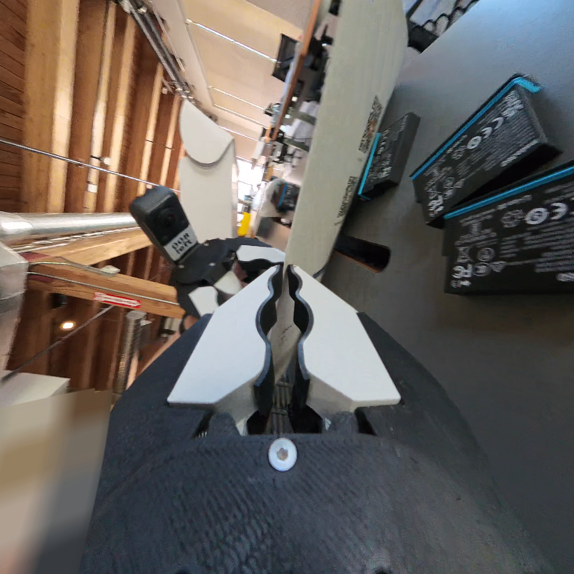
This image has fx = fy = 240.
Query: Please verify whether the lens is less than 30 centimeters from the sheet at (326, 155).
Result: yes
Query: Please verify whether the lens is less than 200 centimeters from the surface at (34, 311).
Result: no
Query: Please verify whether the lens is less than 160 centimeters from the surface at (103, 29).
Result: no
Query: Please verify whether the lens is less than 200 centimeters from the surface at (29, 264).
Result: no
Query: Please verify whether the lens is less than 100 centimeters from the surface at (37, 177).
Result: no
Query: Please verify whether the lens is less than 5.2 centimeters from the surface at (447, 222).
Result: no
